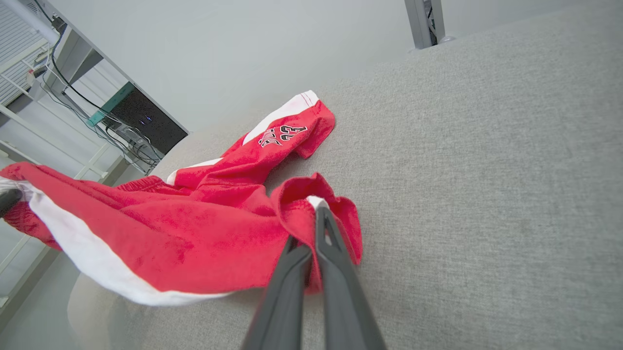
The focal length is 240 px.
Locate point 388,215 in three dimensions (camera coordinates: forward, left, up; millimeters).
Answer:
(180, -58, -16)

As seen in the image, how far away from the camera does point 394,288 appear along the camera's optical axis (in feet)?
0.493

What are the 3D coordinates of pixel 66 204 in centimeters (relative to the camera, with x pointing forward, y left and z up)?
(17.1, 18.1, -0.8)

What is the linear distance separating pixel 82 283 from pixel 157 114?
1.308 meters

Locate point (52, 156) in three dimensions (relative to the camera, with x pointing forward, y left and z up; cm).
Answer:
(165.2, 187.0, 27.1)

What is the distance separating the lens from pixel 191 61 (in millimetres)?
754

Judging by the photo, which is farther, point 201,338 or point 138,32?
point 138,32

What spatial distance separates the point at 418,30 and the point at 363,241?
57.5 centimetres

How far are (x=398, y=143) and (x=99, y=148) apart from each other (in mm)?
2438

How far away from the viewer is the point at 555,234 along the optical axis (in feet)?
0.400

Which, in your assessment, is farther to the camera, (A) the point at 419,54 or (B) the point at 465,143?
(A) the point at 419,54

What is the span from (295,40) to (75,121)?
207.6 cm

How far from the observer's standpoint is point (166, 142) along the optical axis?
1.495 metres

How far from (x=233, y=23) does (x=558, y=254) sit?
78.1cm

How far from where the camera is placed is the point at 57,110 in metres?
1.671

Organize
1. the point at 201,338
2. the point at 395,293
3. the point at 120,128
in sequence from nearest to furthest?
1. the point at 395,293
2. the point at 201,338
3. the point at 120,128

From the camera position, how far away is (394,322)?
141mm

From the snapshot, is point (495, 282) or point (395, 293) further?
point (395, 293)

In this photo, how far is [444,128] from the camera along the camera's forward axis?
7.89 inches

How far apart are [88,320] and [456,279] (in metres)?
0.512

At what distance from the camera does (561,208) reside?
0.416 feet

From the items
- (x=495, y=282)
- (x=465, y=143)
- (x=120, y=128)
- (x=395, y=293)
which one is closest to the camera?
(x=495, y=282)

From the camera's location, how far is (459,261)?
0.459 feet
